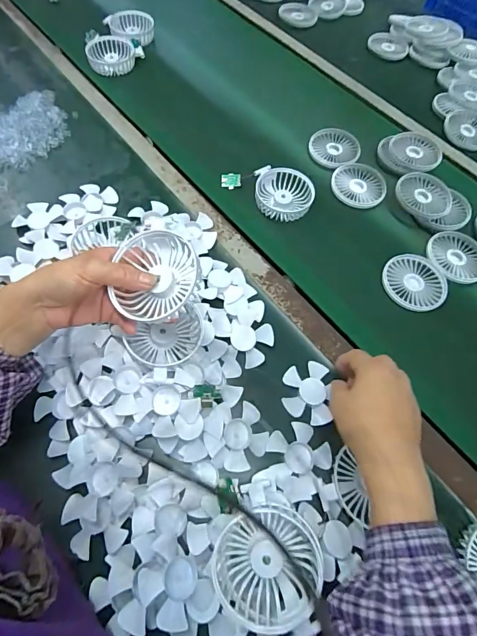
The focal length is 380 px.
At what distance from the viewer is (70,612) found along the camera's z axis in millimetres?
288

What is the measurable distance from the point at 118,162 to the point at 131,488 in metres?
0.47

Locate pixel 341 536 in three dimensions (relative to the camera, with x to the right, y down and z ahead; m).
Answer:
(0.101, 0.214, 0.404)

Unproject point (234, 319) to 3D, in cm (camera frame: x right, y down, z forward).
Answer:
(-0.5, 0.1, 49.1)

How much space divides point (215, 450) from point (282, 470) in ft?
0.25

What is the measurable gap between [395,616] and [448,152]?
707 mm

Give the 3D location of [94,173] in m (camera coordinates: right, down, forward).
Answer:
(-0.227, -0.228, 0.575)

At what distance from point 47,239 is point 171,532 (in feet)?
1.28

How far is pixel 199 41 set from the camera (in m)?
0.85

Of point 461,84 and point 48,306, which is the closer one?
point 48,306

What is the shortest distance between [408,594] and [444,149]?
0.70 metres

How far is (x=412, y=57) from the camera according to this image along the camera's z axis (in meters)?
0.81

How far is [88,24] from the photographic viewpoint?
787 millimetres

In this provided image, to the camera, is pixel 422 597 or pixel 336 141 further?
pixel 336 141

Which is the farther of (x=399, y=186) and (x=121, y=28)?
(x=121, y=28)

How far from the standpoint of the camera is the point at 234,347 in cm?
47.6

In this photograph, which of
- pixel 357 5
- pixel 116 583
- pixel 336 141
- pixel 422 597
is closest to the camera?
pixel 422 597

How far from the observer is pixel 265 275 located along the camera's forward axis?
0.53m

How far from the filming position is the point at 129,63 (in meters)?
0.70

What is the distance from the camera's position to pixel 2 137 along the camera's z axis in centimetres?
58.4

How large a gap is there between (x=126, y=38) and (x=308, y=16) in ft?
1.48

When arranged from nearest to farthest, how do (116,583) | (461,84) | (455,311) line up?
1. (116,583)
2. (455,311)
3. (461,84)

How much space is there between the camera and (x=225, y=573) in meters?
0.36
